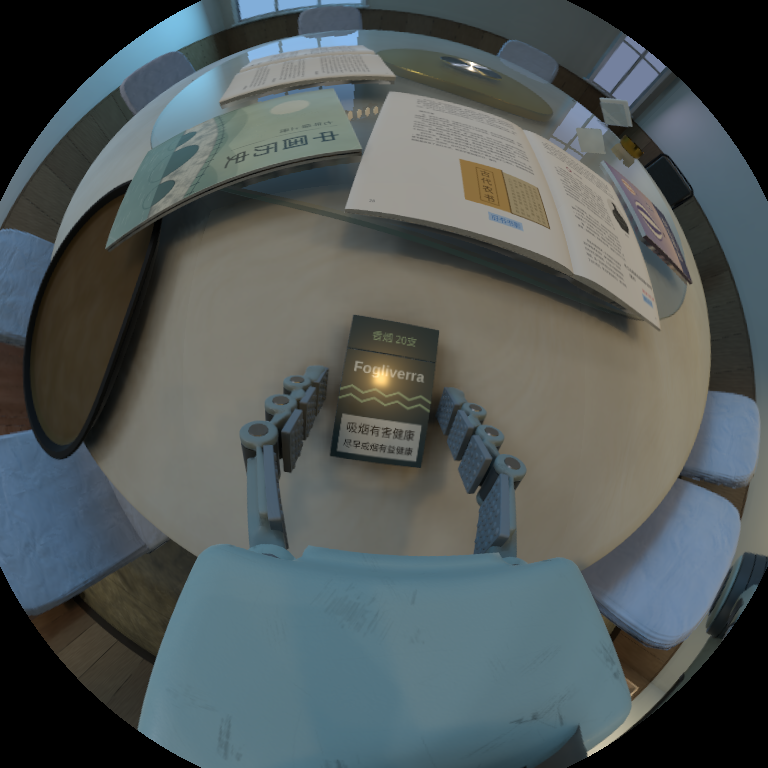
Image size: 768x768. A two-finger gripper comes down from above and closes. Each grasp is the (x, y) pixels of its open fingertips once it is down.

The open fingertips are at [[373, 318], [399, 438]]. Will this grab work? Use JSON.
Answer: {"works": false, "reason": "finger_hits_object"}

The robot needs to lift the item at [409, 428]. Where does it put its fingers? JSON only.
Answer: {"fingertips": [[325, 383], [439, 401]]}

